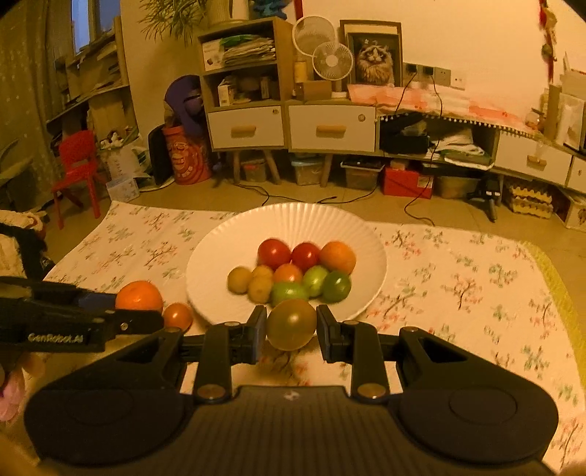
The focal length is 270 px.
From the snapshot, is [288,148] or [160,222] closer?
[160,222]

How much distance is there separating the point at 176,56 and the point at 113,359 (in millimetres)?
1735

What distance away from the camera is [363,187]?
117.3 cm

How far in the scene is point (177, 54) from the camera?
1187mm

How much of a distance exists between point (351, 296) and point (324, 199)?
37.02 inches

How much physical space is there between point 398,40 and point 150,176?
1.502 metres

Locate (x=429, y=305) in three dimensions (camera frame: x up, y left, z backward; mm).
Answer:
(-58, -142, -250)

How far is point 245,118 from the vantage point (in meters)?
1.089

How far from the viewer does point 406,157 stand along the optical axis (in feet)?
3.290

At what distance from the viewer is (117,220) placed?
46.1 centimetres

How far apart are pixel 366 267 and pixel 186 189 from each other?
130.9 cm

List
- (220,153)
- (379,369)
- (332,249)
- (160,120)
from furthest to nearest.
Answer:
(160,120) > (220,153) > (332,249) > (379,369)

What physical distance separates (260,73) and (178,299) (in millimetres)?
1185

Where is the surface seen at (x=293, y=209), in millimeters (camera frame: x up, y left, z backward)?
(51, -3, -353)

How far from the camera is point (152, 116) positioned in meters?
1.477

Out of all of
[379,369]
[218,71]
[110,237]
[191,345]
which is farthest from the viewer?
[218,71]

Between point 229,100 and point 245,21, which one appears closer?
point 245,21

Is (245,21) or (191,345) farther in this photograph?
(245,21)

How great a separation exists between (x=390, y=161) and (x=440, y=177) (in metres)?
0.238

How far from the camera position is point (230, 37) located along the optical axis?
86.7 centimetres

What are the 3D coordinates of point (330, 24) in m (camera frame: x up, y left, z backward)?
(1.029, -0.184, -0.922)

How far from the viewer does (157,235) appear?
40.2 cm

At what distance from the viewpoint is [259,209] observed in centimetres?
35.4
